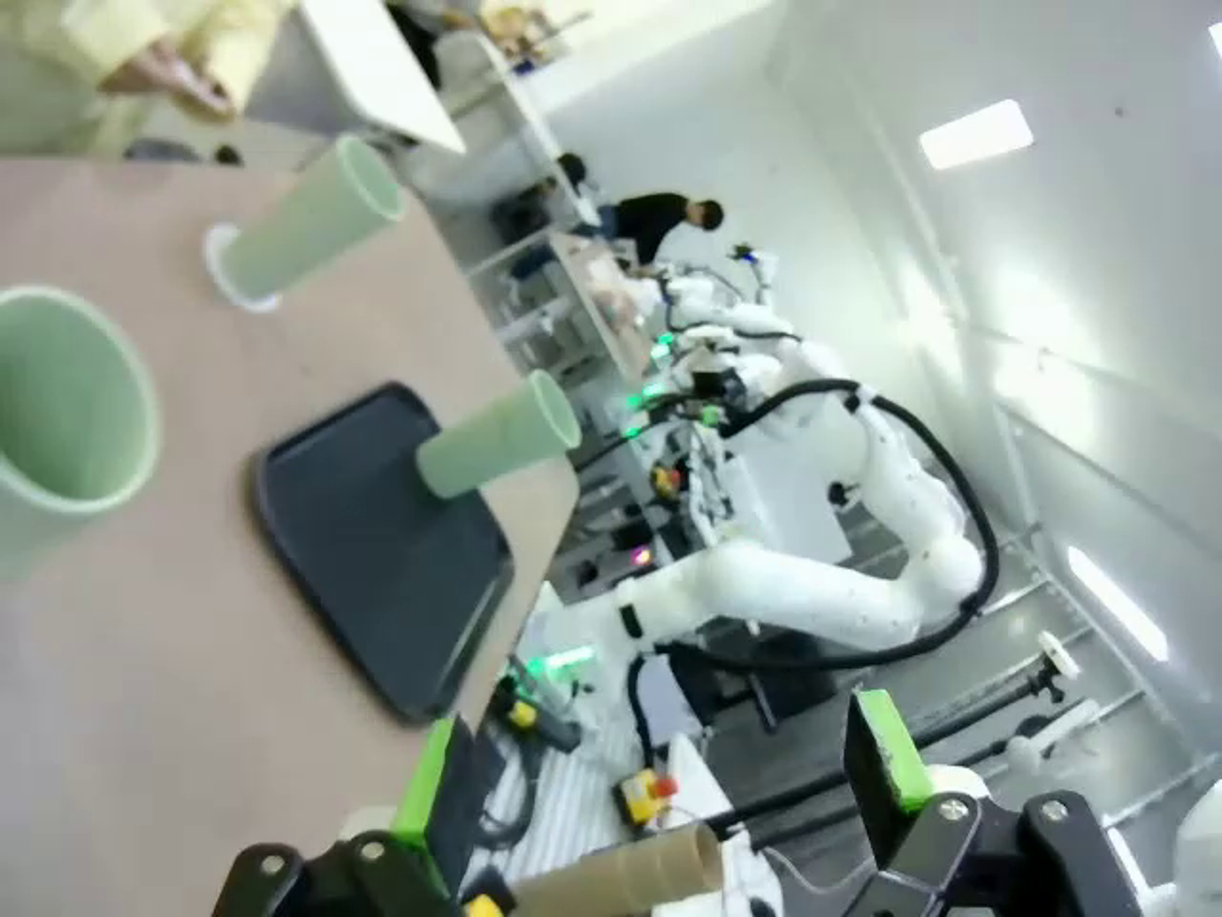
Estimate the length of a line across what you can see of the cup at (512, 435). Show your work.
Actual span ~ 17.4 cm
Edges: (431, 489), (567, 400)
Span in pixels = sqrt((567 - 431)**2 + (489 - 400)**2) = 163 px
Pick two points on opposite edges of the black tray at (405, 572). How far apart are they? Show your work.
Actual span ~ 26.0 cm
Edges: (317, 424), (465, 667)
Span in pixels = sqrt((465 - 317)**2 + (667 - 424)**2) = 285 px
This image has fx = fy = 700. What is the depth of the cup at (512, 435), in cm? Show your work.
Distance = focal length * actual span / span in pixels = 700 * 17.4 / 163 = 74.7 cm
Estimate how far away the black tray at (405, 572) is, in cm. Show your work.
Distance = focal length * actual span / span in pixels = 700 * 26.0 / 285 = 63.9 cm
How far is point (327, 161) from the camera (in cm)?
50.0
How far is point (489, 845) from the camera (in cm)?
75.0
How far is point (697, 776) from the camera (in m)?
1.349
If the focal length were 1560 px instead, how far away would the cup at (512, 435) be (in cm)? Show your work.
Distance = focal length * actual span / span in pixels = 1560 * 17.4 / 163 = 166.5 cm
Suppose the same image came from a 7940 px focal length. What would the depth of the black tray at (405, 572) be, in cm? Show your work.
Distance = focal length * actual span / span in pixels = 7940 * 26.0 / 285 = 724.4 cm
